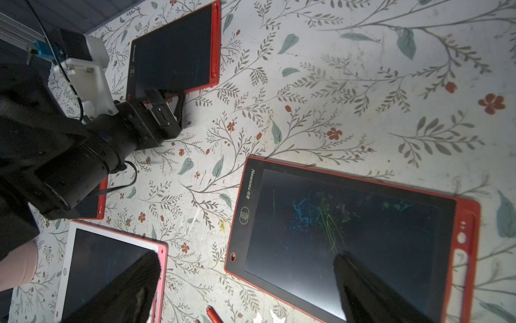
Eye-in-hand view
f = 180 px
the red stylus at pixel (210, 311) vertical offset from gripper line, gripper frame:
down 18 cm
the red stylus at pixel (210, 311) L-R distance from jaws:
left 5 cm
distance, fingertips to the tablet at pixel (309, 214):
13 cm
